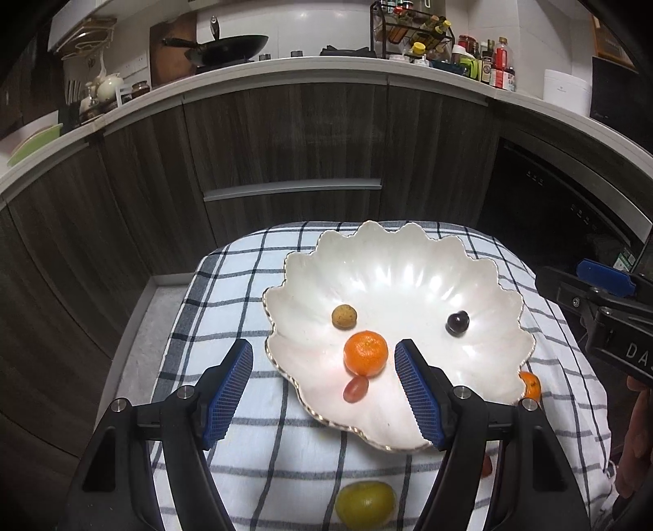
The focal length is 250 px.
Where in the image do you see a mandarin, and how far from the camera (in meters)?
(366, 353), 0.221 meters

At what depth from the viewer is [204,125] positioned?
57.0 cm

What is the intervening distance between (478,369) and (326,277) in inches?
8.33

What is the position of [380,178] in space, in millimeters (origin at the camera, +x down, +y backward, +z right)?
(-315, -739, 179)

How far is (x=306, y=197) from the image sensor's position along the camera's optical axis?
77.0cm

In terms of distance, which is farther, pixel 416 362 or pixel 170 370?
pixel 170 370

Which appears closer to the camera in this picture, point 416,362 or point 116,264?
point 416,362

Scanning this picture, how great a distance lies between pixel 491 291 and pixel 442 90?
643 millimetres

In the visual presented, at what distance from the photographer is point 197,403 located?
0.07 metres

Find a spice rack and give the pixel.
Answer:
(412, 29)

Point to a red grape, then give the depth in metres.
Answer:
(356, 389), 0.212 metres

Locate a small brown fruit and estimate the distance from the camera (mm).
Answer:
(345, 316), 270 mm

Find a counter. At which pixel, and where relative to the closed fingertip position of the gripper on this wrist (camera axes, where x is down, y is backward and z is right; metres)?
(285,68), offset (-0.573, -0.340, -0.098)

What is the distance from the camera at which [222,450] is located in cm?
18.1

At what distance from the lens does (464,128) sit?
0.60m

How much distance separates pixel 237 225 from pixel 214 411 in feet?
2.72

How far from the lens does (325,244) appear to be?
31.1cm

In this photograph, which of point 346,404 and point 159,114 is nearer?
point 346,404

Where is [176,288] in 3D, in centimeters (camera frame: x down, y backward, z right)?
(4.9, -100.1, -67.1)

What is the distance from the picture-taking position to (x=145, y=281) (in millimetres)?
903

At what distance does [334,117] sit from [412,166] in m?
0.29

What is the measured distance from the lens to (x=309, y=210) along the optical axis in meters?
0.80

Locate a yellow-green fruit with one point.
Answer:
(365, 505)
